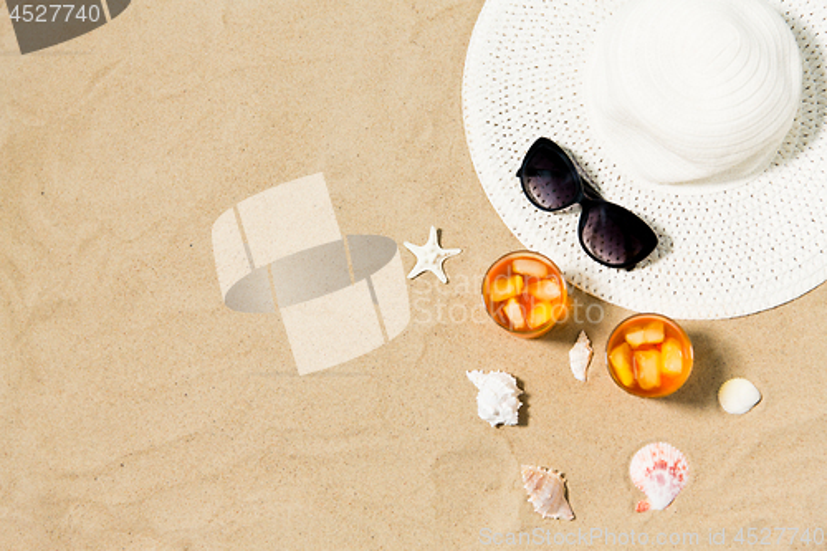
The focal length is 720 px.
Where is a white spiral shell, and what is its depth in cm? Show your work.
Location: (497, 397)
Edge pixels: (480, 371), (511, 424)
Span in the image = sqrt((511 - 480)^2 + (424 - 371)^2) = 61 px
Real span ≈ 5.6 cm
Depth = focal length * real span / span in the image = 720 * 5.6 / 61 = 66.1 cm
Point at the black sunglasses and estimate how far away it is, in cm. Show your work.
Location: (596, 212)
Edge pixels: (526, 154), (642, 258)
Span in the image = sqrt((642 - 526)^2 + (258 - 154)^2) = 156 px
Real span ≈ 13.2 cm
Depth = focal length * real span / span in the image = 720 * 13.2 / 156 = 60.9 cm
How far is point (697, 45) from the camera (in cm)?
53.7
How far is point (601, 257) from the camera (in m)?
0.618
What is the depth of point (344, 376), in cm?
68.7
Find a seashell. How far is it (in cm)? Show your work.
Location: (659, 475)
Edge pixels: (652, 508), (664, 442)
Span in the image = sqrt((664 - 652)^2 + (508 - 442)^2) = 67 px
Real span ≈ 6.1 cm
Depth = focal length * real span / span in the image = 720 * 6.1 / 67 = 65.6 cm
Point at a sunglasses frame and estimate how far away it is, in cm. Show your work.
Location: (587, 202)
Edge pixels: (528, 149), (647, 255)
Span in the image = sqrt((647 - 528)^2 + (255 - 149)^2) = 159 px
Real span ≈ 13.5 cm
Depth = focal length * real span / span in the image = 720 * 13.5 / 159 = 61.1 cm
